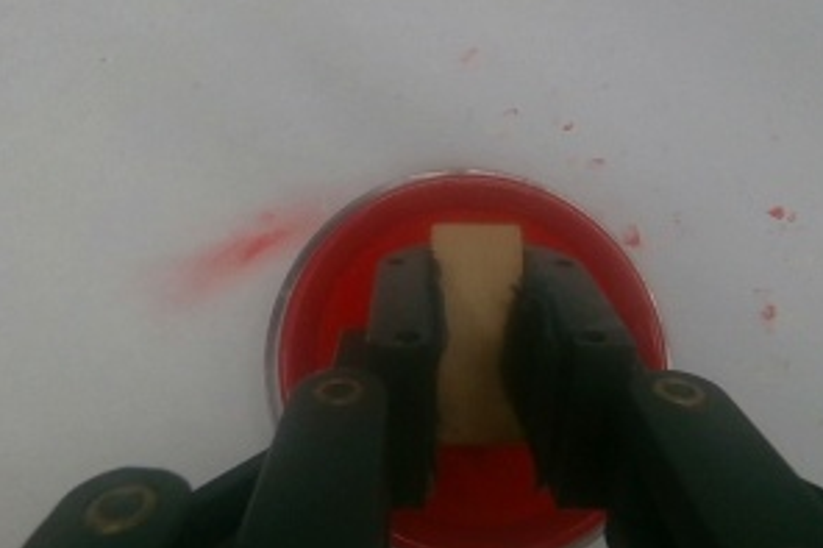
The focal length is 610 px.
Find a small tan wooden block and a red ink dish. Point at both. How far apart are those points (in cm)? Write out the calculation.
Small tan wooden block: at (476, 248), depth ≈ 10.4 cm
Red ink dish: at (487, 524), depth ≈ 11.1 cm
Offset across the image ≈ 5.0 cm
Depth offset = 11.1 - 10.4 = 0.7 cm
Straight-line distance = √(offset across the image² + depth offset²) = √(5.0² + 0.7²) = 5.0 cm
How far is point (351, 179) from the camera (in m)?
0.140
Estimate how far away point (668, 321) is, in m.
0.140
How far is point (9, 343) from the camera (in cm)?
12.3
